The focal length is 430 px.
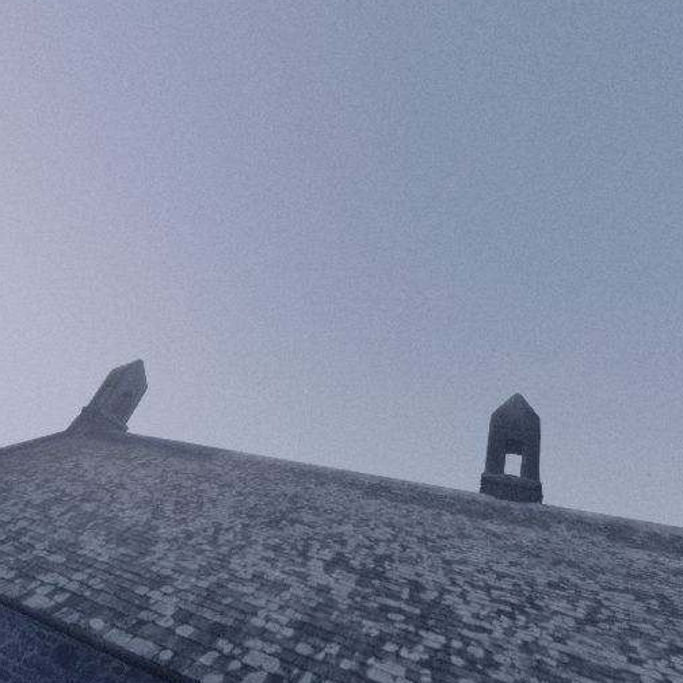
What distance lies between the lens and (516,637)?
8.09m

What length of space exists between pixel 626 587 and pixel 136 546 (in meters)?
11.9

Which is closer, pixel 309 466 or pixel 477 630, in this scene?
pixel 477 630

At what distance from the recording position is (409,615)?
8.64 metres

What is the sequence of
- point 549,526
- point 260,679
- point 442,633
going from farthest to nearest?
point 549,526, point 442,633, point 260,679

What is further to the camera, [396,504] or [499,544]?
[396,504]

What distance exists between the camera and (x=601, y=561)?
10.6m

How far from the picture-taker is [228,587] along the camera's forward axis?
375 inches

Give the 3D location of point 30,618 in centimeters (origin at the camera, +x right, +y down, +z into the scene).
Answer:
(-660, 597, 908)

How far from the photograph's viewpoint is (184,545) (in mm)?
11186

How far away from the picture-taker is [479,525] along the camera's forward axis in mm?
12434

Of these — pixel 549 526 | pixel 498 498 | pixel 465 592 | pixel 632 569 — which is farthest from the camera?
pixel 498 498

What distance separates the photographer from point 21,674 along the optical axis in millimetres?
8364

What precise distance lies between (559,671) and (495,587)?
229 cm

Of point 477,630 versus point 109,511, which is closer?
point 477,630

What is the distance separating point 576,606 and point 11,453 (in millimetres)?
20902

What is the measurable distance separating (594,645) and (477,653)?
228 centimetres

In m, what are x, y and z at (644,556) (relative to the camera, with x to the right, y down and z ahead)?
(7.76, 5.61, 10.86)

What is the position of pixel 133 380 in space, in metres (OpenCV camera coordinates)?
(-10.83, 2.24, 22.66)

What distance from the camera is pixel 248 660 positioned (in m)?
7.58

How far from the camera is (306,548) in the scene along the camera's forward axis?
36.3 ft

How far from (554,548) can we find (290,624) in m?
7.25

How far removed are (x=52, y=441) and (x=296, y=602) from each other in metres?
16.1
